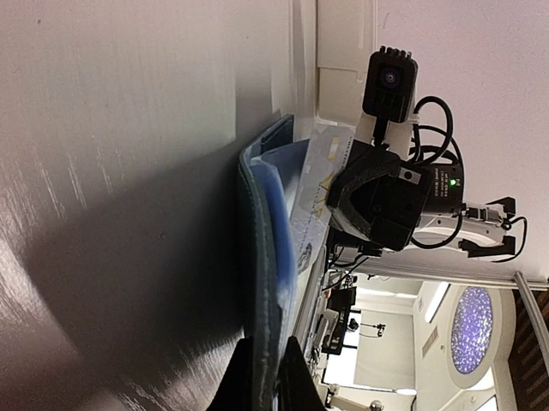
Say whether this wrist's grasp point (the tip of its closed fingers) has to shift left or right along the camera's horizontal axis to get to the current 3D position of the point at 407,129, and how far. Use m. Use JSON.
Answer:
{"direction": "right", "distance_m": 0.112}

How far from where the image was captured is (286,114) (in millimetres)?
173

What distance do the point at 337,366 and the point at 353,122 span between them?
510.9 cm

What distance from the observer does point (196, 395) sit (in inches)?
3.86

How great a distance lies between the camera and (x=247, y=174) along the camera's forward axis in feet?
0.317

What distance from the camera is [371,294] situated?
506.1 cm

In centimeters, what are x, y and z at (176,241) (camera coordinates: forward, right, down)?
(7.8, -2.5, 1.1)

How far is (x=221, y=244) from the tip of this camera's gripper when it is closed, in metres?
0.043

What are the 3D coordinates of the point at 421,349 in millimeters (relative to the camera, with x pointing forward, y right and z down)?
(3890, 2531, 2436)

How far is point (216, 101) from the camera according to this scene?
0.290 ft

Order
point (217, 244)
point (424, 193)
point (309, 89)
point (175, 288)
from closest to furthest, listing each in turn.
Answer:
point (175, 288) < point (217, 244) < point (424, 193) < point (309, 89)

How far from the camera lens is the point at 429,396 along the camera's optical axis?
3.026 m

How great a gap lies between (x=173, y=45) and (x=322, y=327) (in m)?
0.841

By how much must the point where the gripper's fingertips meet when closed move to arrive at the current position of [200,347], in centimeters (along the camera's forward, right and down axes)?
(0.5, -2.5, 0.2)

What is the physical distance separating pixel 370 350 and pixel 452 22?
5143 mm

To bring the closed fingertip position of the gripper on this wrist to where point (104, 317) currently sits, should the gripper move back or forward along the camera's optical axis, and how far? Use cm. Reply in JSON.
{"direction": "back", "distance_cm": 4.1}

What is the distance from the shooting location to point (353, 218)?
17.2 cm

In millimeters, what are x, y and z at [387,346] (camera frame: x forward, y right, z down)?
(4395, 2114, 2553)

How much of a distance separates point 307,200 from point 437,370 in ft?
14.621

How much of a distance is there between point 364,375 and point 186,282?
204.09 inches

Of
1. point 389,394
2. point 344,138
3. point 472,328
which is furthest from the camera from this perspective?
point 389,394

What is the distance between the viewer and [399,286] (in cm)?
488.5

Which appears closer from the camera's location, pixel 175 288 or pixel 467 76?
pixel 175 288

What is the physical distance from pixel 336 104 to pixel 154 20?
10.94 inches

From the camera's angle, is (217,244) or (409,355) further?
(409,355)

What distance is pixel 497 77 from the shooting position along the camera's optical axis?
1.757 feet

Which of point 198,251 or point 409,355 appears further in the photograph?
point 409,355
